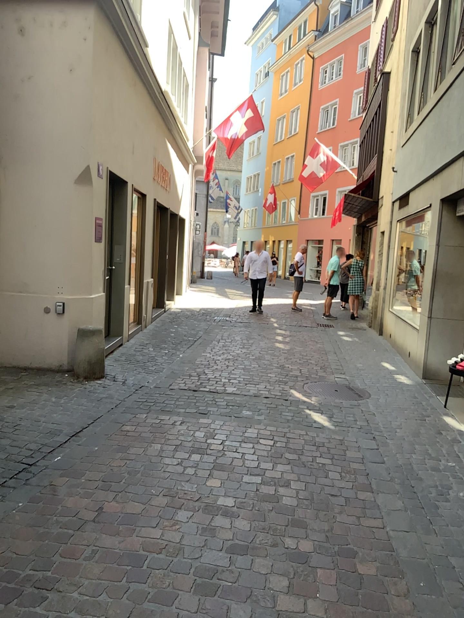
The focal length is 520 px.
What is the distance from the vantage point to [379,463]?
3.70 metres

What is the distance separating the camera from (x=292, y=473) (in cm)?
343

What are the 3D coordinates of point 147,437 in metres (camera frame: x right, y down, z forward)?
(-0.64, 0.98, 3.90)

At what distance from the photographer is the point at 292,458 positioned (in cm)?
367

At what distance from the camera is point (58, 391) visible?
4867 millimetres

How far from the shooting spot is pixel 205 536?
257 cm

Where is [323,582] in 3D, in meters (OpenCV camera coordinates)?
(0.40, 1.22, 2.29)

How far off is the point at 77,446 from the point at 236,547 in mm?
1593

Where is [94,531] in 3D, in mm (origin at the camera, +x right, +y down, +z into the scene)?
(-682, 1103, 2549)

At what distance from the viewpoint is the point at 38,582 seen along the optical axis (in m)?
2.15

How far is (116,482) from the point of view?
3.10 m

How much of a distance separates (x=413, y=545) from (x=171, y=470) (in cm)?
149

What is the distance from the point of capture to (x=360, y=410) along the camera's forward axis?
193 inches

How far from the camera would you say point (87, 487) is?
3.01 meters

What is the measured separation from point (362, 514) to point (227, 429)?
1.48 meters
